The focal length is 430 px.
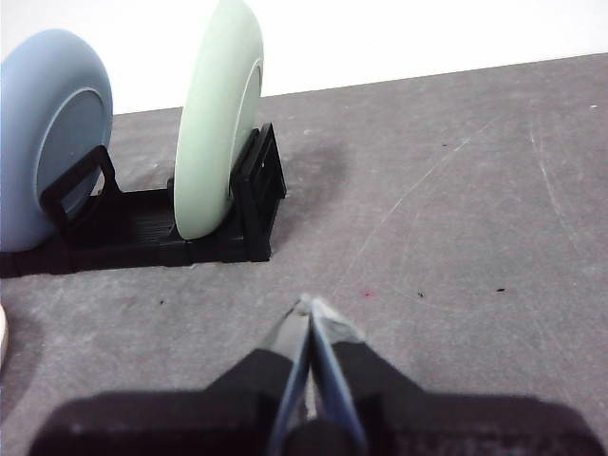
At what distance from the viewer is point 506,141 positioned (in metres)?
0.48

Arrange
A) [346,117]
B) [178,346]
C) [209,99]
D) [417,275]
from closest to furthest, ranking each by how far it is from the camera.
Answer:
[209,99], [178,346], [417,275], [346,117]

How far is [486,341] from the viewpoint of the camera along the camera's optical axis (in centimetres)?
26.1

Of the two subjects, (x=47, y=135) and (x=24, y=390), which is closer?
(x=24, y=390)

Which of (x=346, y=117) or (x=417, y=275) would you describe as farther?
(x=346, y=117)

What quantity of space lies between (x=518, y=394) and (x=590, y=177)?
25.7 centimetres

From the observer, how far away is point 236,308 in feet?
1.05

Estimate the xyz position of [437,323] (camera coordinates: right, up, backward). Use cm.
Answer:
(8.2, -6.3, -27.9)

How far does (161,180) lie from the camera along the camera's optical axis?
53.8cm

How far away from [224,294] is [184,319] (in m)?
0.04

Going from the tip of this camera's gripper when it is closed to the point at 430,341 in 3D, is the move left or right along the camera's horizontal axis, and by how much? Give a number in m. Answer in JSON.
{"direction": "right", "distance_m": 0.074}

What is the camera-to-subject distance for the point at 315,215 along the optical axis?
1.357 feet

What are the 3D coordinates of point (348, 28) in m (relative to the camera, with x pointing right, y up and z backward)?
(0.060, 0.324, -0.704)

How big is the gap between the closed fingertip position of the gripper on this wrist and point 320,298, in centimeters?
18.4

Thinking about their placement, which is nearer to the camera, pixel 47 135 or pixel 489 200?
pixel 47 135

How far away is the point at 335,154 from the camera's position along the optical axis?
524mm

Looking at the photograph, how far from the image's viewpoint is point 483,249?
13.11 inches

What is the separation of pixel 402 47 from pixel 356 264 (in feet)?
1.67

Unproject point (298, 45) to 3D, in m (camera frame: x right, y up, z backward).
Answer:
(-0.022, 0.306, -0.723)

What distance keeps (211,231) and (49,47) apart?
0.18 m

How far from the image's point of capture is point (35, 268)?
15.44 inches

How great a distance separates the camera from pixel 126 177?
0.56m

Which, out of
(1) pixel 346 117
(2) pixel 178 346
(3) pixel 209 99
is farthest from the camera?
(1) pixel 346 117

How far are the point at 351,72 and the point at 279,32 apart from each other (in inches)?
5.42

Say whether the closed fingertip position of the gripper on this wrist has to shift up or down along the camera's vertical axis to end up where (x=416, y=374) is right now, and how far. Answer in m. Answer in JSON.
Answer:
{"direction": "down", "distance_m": 0.060}

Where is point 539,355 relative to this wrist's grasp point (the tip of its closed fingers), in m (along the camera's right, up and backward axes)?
(0.131, -0.048, -0.114)

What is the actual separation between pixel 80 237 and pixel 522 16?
0.70 m
